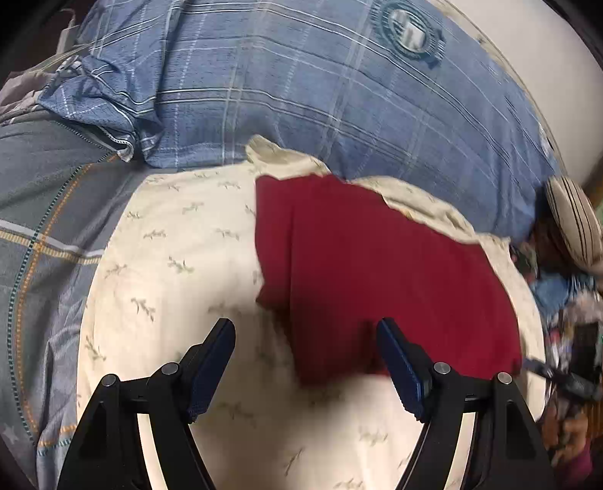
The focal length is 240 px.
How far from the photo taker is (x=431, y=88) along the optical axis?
0.28m

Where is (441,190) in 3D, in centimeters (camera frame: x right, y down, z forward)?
(25.8, -10.5, 37.5)

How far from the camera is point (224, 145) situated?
0.28 meters

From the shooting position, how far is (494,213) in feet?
1.37

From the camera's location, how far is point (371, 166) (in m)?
0.33

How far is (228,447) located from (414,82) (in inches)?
18.45

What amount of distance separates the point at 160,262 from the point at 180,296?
35mm

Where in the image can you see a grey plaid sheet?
(38, 211)

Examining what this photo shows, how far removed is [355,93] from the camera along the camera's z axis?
0.27m

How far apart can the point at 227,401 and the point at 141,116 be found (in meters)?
0.32

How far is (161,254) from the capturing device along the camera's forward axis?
164mm

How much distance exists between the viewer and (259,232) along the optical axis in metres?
0.20

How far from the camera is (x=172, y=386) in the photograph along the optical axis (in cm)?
6.1

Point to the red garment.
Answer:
(379, 272)

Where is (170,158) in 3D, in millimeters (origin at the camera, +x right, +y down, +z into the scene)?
(-177, -119, 269)

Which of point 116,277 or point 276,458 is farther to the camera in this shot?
point 116,277

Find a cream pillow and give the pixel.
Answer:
[168,265]

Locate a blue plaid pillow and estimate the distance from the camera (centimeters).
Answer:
[302, 92], 25.9 centimeters

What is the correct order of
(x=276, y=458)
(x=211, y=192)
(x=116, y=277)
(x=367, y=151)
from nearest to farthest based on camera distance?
(x=276, y=458) → (x=116, y=277) → (x=211, y=192) → (x=367, y=151)

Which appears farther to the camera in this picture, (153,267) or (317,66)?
(317,66)

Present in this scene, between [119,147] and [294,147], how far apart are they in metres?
0.24
